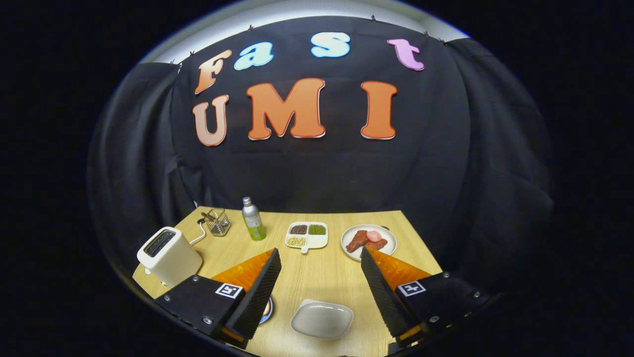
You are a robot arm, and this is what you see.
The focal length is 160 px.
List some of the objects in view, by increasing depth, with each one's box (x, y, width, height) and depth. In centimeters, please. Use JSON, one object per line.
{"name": "green silver bottle", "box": [242, 196, 24, 44], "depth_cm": 50.1}
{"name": "brown meat piece", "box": [346, 230, 23, 23], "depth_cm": 51.9}
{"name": "metal wire basket", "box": [201, 207, 30, 30], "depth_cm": 53.1}
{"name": "white divided tray", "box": [285, 222, 43, 32], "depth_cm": 53.5}
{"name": "white round plate", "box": [341, 224, 56, 38], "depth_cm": 55.1}
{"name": "orange letter", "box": [246, 78, 79, 62], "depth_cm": 58.5}
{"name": "orange letter", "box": [361, 81, 36, 59], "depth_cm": 60.6}
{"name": "orange letter", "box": [193, 95, 36, 51], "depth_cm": 70.3}

